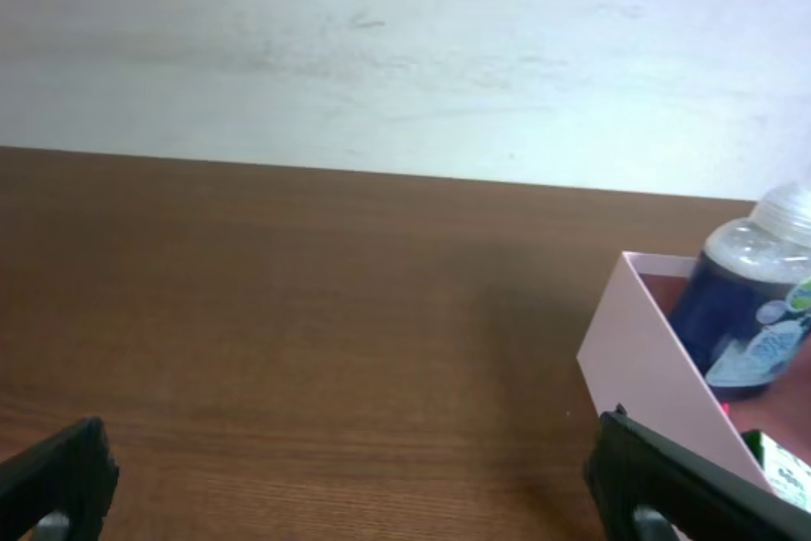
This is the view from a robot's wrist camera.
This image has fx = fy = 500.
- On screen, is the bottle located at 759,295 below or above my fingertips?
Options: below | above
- above
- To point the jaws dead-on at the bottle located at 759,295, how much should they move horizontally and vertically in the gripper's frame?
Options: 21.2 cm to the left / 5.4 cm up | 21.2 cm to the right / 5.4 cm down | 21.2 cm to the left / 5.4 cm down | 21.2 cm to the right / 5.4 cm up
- 21.2 cm to the right / 5.4 cm down
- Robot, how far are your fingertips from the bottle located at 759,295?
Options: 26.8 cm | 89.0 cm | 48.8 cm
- 26.8 cm
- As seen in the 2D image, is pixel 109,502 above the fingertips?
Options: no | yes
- no
